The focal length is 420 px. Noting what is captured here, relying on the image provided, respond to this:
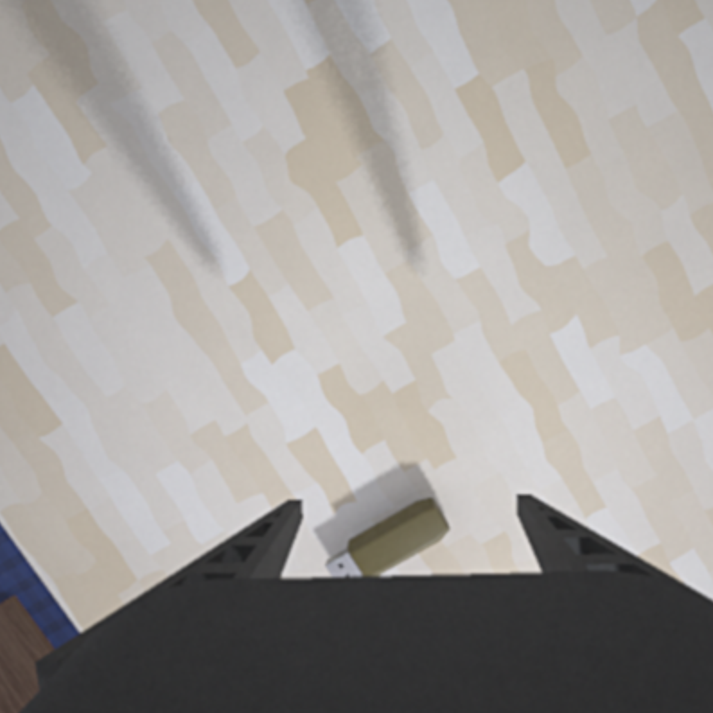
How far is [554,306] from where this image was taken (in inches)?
6.02

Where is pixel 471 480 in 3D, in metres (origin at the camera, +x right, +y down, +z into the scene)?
(0.048, 0.051, 0.165)

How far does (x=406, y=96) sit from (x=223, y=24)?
70mm

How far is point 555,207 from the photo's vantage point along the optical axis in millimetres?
149

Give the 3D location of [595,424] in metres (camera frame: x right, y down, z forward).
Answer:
(0.097, 0.027, 0.156)

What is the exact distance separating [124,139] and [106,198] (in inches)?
0.90

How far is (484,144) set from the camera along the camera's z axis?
150mm

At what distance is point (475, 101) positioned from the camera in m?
0.148

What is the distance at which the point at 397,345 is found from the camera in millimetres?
163

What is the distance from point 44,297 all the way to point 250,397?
0.088 meters

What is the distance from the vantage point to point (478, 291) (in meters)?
0.156

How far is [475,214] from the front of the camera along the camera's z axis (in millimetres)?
153

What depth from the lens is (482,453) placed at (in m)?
0.163

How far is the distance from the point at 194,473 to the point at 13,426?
0.246 feet
